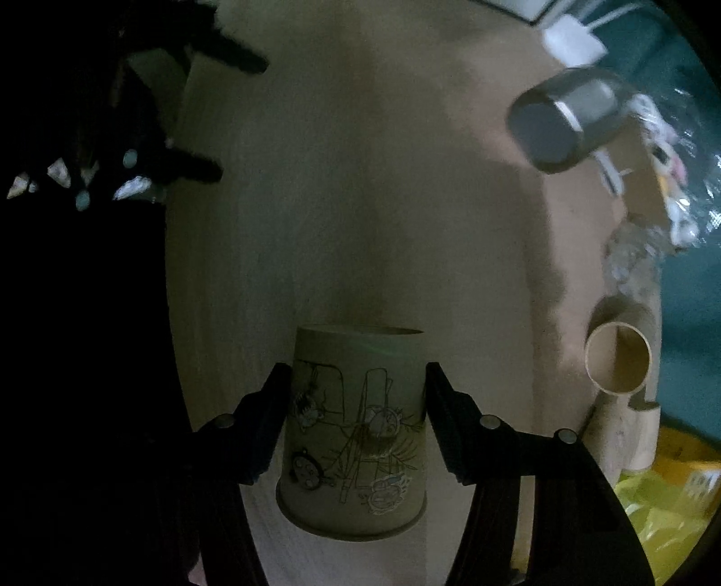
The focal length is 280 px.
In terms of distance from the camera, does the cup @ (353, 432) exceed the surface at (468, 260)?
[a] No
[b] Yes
[a] No
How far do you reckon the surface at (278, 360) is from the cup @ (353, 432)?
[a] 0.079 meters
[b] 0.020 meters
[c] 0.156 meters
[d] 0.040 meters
[a] 0.079 meters
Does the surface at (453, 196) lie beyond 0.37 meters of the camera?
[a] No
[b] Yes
[a] No
